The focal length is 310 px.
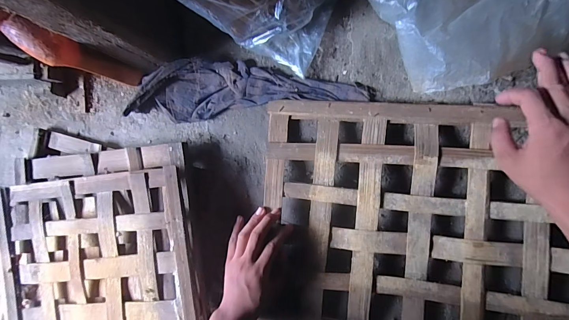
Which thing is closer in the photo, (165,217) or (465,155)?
(465,155)

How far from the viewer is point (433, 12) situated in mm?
366

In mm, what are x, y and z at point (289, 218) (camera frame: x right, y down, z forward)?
(8, 92, 487)

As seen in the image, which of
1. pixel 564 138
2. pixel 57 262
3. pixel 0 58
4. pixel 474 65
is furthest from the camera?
pixel 57 262

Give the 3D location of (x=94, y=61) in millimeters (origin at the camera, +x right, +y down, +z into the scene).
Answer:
(-257, -134, 419)

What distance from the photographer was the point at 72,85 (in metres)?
0.535

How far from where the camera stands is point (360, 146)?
443 mm

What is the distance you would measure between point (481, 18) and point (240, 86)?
0.320m

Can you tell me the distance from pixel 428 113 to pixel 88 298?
1.945 feet

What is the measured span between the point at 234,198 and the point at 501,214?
0.381 meters

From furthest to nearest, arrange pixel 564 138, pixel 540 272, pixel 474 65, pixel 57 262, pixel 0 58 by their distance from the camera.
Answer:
pixel 57 262 → pixel 0 58 → pixel 540 272 → pixel 474 65 → pixel 564 138

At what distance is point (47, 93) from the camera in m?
0.527

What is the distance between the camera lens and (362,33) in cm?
43.6

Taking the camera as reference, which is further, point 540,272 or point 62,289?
point 62,289

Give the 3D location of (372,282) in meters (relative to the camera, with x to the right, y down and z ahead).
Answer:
(0.126, 0.176, 0.441)

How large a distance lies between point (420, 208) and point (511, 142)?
0.138m

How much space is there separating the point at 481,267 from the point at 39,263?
0.665m

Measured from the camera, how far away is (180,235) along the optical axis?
46.1 centimetres

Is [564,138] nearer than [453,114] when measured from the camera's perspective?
Yes

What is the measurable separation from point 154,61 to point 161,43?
29 millimetres

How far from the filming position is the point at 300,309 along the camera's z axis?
0.460 metres

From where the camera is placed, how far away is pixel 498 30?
350mm

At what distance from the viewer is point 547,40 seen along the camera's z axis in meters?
0.369
